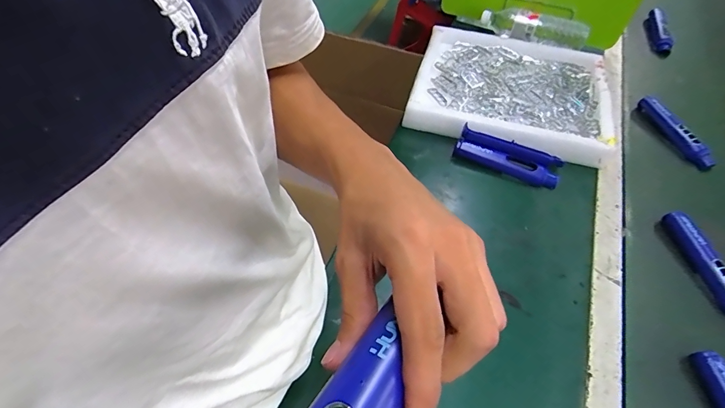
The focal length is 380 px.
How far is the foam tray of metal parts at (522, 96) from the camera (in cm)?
73.0
